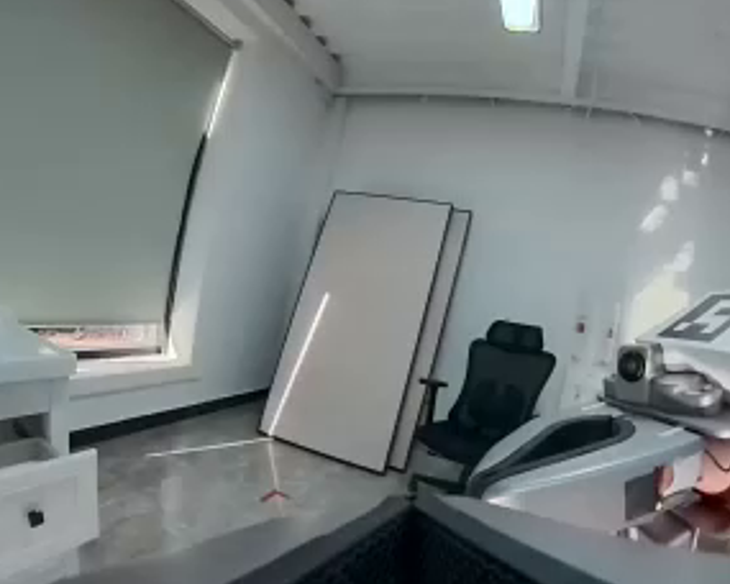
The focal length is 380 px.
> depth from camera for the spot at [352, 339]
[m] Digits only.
2.59
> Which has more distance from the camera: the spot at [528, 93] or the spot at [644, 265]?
spot at [528, 93]
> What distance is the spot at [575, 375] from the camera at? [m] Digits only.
2.28
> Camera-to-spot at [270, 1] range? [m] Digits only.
2.34
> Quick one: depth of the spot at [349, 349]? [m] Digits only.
2.57
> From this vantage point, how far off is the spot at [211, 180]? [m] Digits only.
2.58
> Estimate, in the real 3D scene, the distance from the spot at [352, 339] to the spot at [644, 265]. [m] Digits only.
2.12
